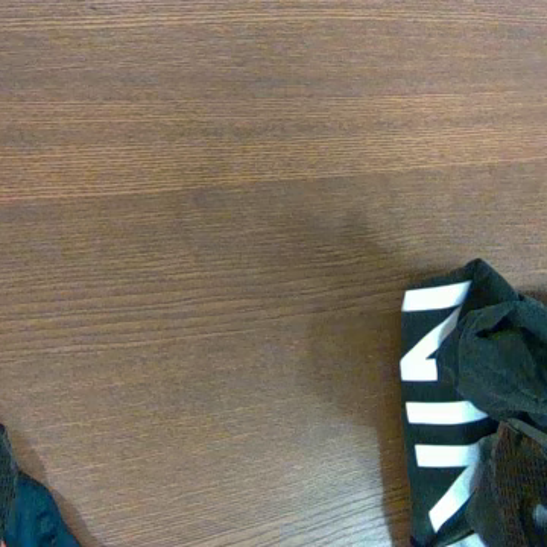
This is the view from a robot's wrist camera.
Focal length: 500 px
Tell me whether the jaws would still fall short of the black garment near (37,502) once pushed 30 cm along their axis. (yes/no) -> no
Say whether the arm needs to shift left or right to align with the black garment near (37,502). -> left
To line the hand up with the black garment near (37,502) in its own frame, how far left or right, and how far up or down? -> left 13.7 cm, down 19.0 cm
